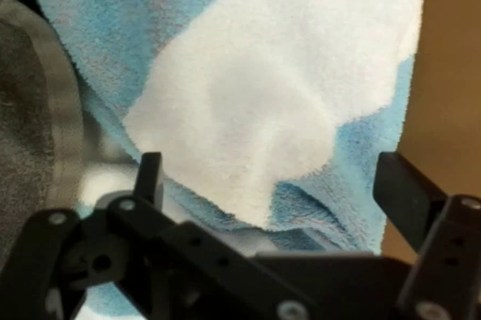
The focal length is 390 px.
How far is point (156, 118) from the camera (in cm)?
19.9
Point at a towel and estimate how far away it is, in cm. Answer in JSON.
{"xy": [239, 35], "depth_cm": 19.0}
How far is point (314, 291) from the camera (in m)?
0.084
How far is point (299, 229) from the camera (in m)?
0.228
